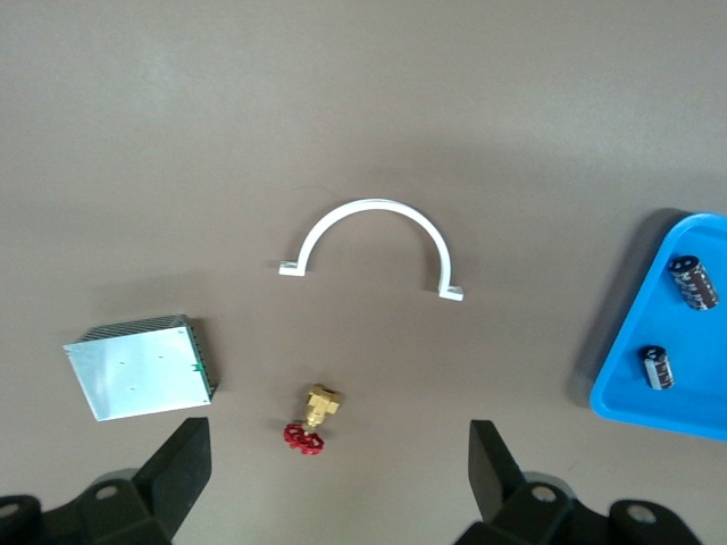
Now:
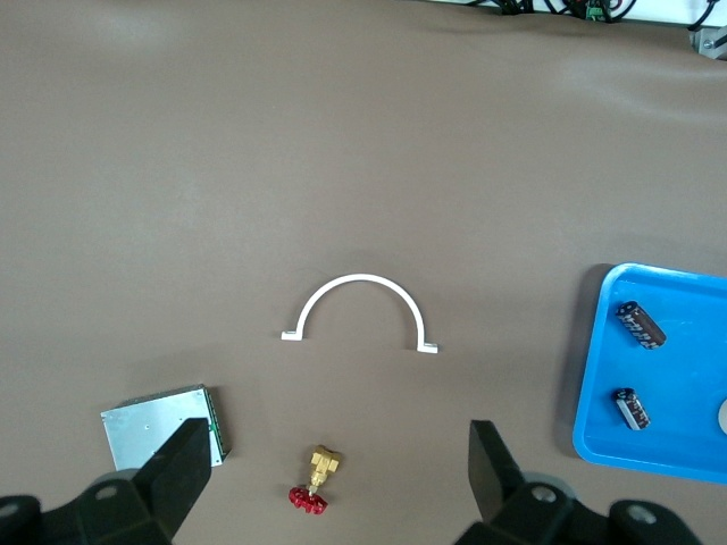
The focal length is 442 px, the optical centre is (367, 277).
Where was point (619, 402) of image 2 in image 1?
[647, 362]
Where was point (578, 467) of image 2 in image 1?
[587, 417]
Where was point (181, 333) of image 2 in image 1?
[155, 255]
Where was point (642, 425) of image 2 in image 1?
[665, 386]
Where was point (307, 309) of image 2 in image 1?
[312, 239]
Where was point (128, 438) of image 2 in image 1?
[101, 374]
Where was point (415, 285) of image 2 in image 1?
[444, 217]
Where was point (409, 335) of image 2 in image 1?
[430, 275]
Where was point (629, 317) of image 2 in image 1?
[686, 275]
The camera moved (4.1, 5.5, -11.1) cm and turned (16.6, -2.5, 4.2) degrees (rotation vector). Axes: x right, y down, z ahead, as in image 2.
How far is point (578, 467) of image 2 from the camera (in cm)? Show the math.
Same point in image 1: (587, 417)
Lens distortion: small
Without the rotation = (587, 417) rotated by (-16.6, 2.5, -4.2) degrees = (663, 562)
Shift in y = 562 - 467 = 95 px
Pixels from centre = 562 - 277 = 285 px
Depth = (focal length * move down - pixels from centre * move ahead) / shift = (442 * 5.5 - 285 * (-11.1)) / 95 = (2431 - (-3163.5)) / 95 = 5594.5 / 95 = 58.9 cm
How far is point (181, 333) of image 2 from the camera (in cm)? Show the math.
Same point in image 1: (155, 255)
Lens distortion: small
Without the rotation = (155, 255) rotated by (-16.6, 2.5, -4.2) degrees = (176, 400)
Shift in y = 400 - 333 = 67 px
Pixels from centre = 400 - 277 = 123 px
Depth = (focal length * move down - pixels from centre * move ahead) / shift = (442 * 5.5 - 123 * (-11.1)) / 67 = (2431 - (-1365.3)) / 67 = 3796.3 / 67 = 56.7 cm
